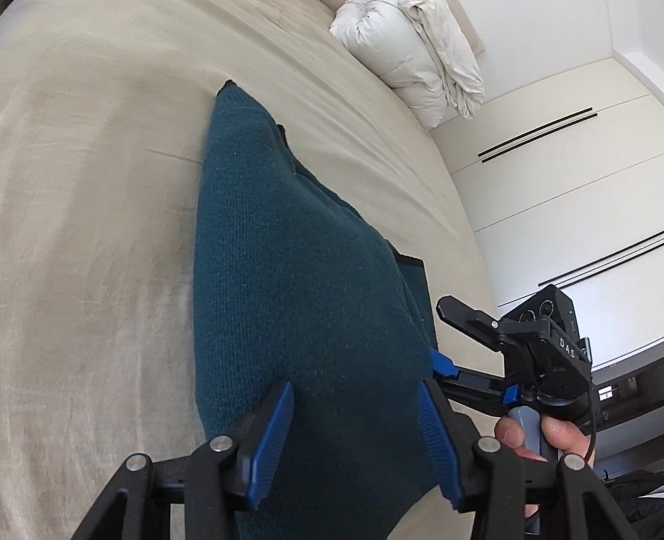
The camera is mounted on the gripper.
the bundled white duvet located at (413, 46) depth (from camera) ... 0.808 metres
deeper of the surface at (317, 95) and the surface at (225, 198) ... the surface at (317, 95)
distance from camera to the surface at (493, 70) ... 1.503 metres
